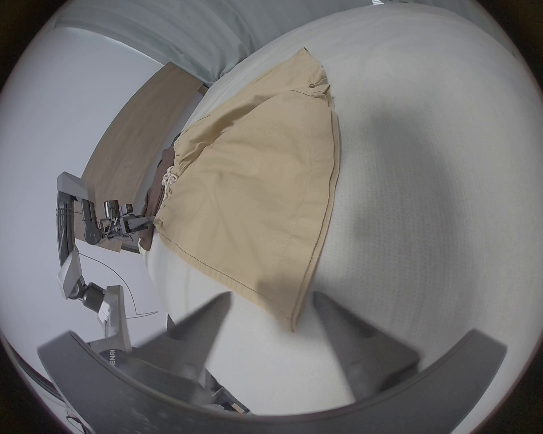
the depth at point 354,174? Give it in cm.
9.8
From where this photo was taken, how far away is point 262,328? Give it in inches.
4.1
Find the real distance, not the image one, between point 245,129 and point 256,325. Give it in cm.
23.0
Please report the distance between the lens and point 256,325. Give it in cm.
10.8
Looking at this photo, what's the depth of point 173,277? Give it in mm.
237
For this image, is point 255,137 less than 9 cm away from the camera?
no
